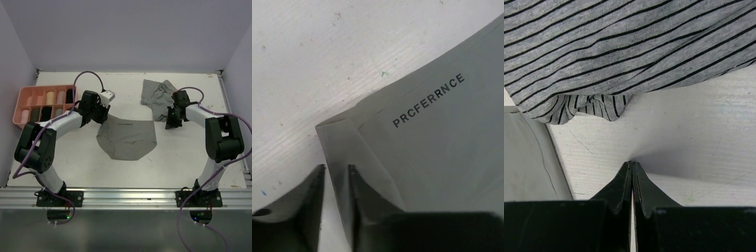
Query: Is the gripper going to be short of the dark word seen at 428,100 even after moving 4.5 cm in the direction it points? True or false?
Result: True.
Query: Is the dark word seen at 428,100 on the left or right of the gripper as seen in the photo?
Result: Right.
